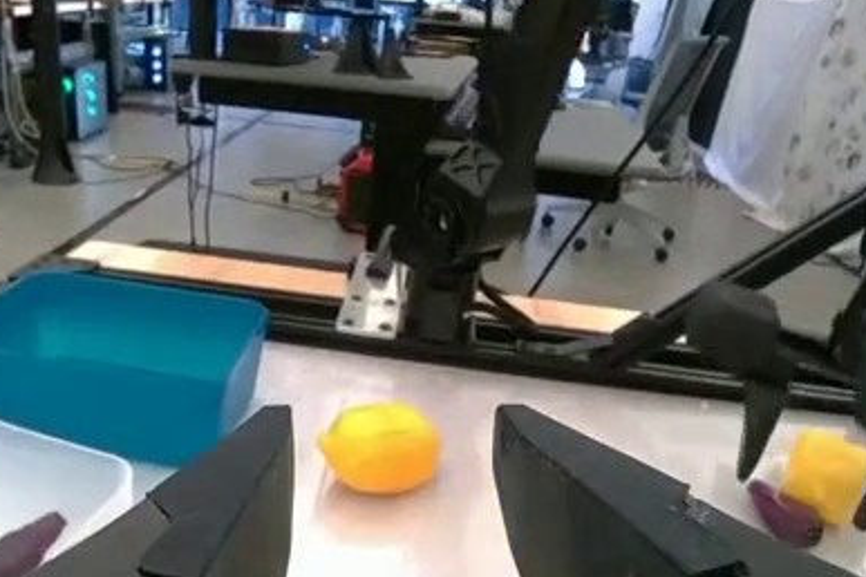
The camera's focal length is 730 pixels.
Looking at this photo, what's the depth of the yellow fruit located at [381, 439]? roughly 42.4 cm
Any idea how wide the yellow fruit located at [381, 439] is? roughly 7.1 cm
